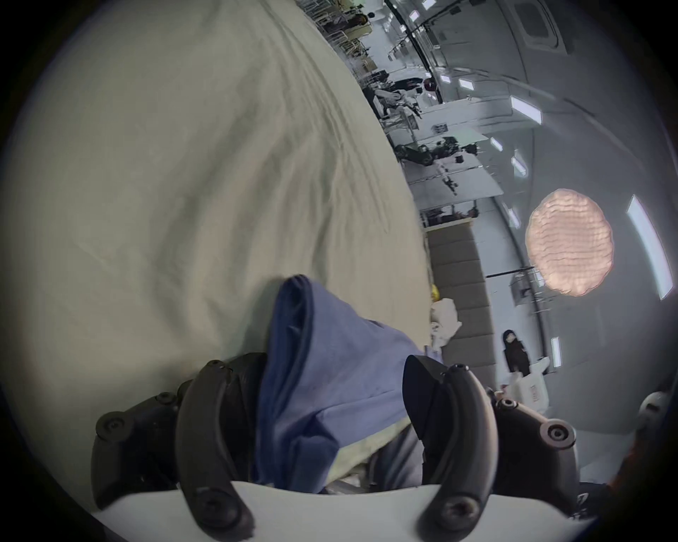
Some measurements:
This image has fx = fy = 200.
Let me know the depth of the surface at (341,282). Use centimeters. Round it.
18 centimeters
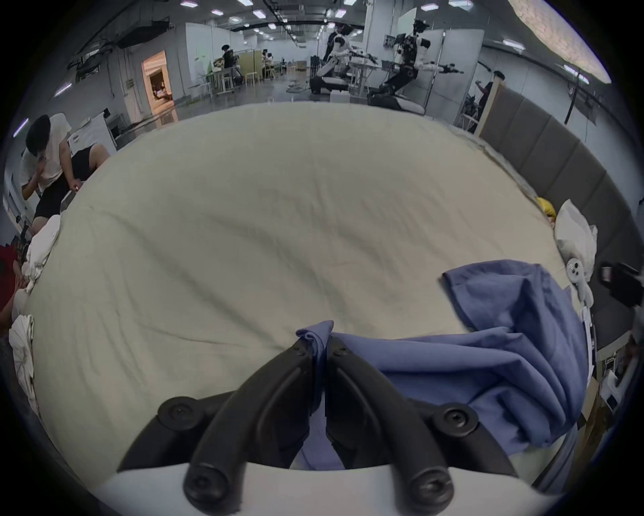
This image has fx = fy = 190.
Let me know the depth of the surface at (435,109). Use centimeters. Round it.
190 centimeters
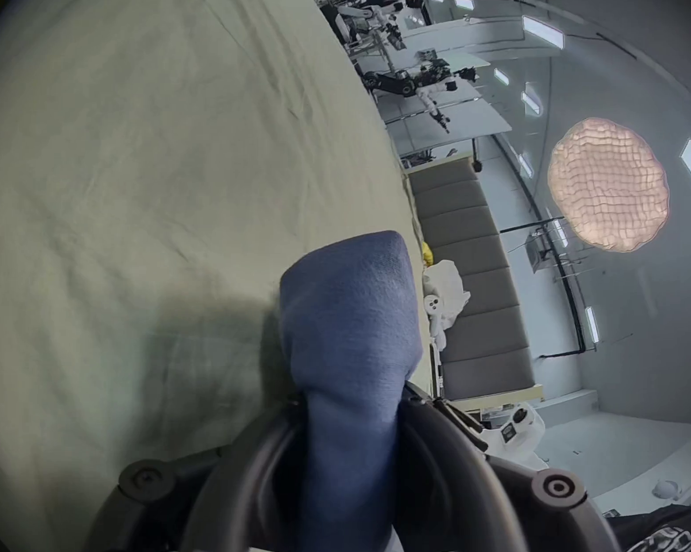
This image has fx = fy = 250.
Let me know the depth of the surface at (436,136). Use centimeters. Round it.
252 centimeters
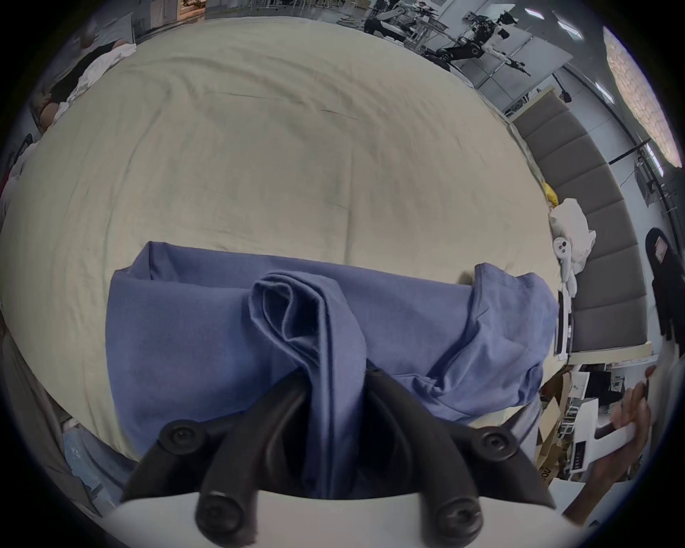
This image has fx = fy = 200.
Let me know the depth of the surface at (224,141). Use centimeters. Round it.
13 centimeters
